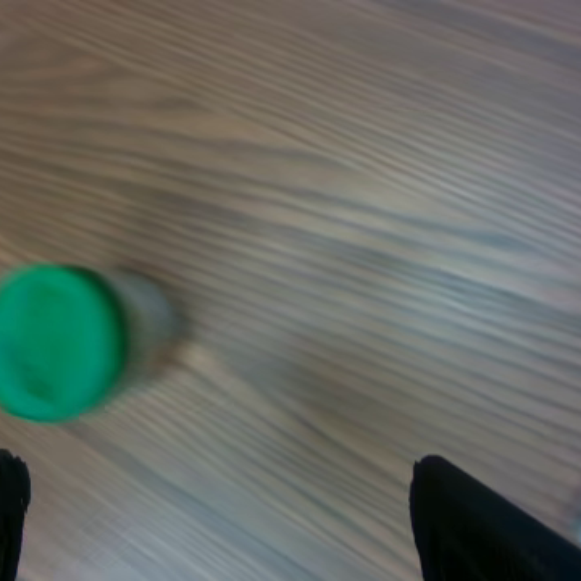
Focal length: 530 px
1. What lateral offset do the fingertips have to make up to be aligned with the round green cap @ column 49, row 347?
Close to 7.4 cm left.
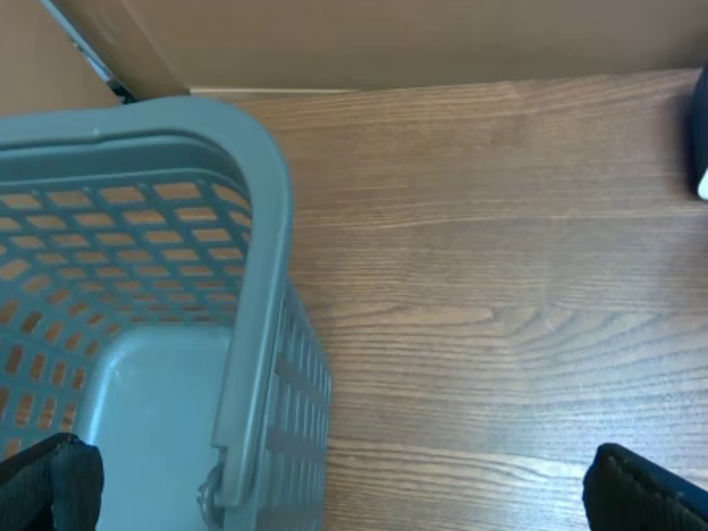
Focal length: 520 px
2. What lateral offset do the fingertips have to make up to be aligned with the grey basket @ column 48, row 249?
Close to 20.4 cm left.
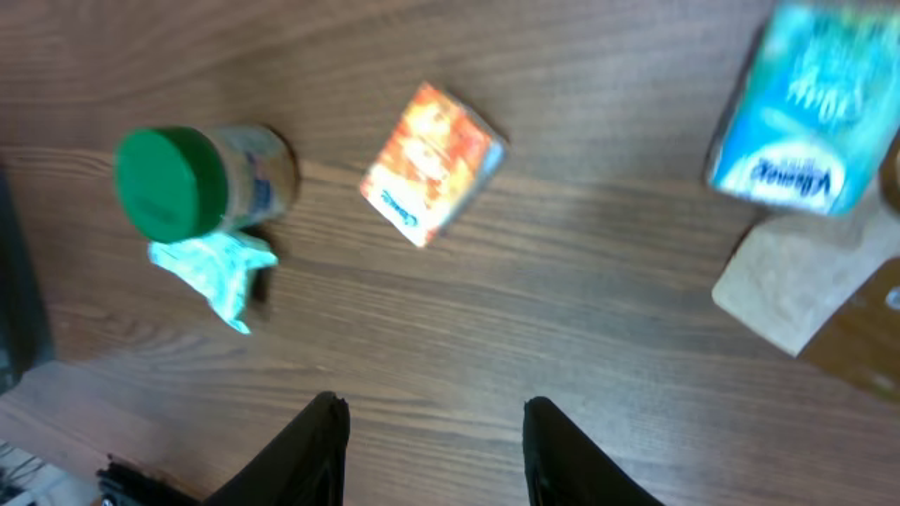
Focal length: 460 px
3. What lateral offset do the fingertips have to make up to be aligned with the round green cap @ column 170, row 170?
Close to 15.1 cm left.
